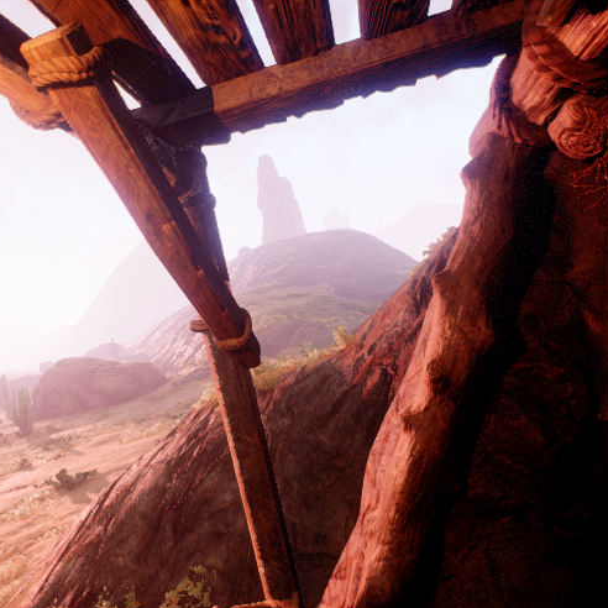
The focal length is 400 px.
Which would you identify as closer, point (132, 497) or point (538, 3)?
point (538, 3)

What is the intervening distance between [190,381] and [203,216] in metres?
33.6

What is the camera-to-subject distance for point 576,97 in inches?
78.9

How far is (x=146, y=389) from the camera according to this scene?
35358 mm

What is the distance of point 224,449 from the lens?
18.4 ft

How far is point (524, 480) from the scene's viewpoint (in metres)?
2.60

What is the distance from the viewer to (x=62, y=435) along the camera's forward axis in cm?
2175

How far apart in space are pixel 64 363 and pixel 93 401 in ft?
18.9

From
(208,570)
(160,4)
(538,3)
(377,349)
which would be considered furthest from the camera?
(377,349)

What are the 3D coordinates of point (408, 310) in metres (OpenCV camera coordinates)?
(1.50, 0.12, 5.74)

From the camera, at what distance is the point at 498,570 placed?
2586 millimetres

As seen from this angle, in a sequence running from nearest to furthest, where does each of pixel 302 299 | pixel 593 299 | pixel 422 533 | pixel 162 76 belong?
pixel 162 76, pixel 593 299, pixel 422 533, pixel 302 299

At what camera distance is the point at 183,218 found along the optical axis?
7.04ft

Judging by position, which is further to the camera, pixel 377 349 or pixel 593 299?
pixel 377 349

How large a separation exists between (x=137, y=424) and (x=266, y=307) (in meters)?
31.8

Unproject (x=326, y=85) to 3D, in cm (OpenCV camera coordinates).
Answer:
(12, -119, 226)

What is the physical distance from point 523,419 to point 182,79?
2.97 metres

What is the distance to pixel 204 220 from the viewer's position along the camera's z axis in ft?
9.32

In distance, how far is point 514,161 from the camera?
8.29 ft

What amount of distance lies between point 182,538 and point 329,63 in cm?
529

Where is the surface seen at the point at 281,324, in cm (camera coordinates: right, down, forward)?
(-250, 231, 4211)

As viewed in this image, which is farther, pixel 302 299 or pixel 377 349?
pixel 302 299

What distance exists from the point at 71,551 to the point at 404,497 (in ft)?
18.5
